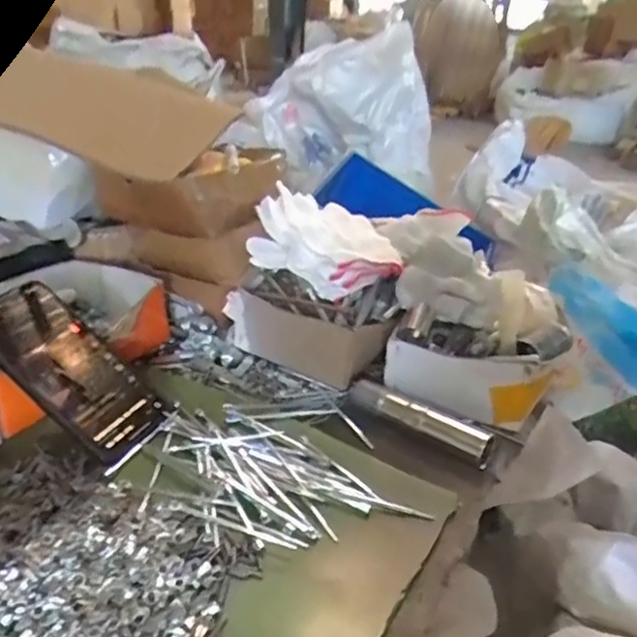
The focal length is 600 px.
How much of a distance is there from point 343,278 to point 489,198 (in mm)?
997

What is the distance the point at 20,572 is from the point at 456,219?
459 millimetres

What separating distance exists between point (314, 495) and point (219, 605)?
9.9 cm

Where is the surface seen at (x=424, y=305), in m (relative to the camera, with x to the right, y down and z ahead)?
(0.094, -0.012, 0.531)

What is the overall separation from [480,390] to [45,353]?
0.35m

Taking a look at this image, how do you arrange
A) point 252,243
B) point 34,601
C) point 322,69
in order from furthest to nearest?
point 322,69, point 252,243, point 34,601

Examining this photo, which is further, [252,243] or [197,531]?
[252,243]

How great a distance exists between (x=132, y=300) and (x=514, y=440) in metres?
0.39

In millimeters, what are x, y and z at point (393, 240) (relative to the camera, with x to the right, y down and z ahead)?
(73, -76, 582)

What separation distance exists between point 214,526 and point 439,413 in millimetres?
197

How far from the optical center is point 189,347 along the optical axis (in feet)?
1.91

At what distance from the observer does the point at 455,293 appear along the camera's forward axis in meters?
0.53

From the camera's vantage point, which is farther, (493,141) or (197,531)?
(493,141)

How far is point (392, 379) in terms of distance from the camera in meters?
0.53

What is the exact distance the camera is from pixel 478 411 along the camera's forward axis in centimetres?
50.6

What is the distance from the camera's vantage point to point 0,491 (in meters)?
0.41

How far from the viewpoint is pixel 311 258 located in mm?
560

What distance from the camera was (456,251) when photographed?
551mm

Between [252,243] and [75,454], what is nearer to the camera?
[75,454]

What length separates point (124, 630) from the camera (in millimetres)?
324

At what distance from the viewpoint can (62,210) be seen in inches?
24.78

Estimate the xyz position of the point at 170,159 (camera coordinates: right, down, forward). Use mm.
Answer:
(-153, -165, 619)

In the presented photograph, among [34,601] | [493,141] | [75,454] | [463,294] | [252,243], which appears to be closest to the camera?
[34,601]
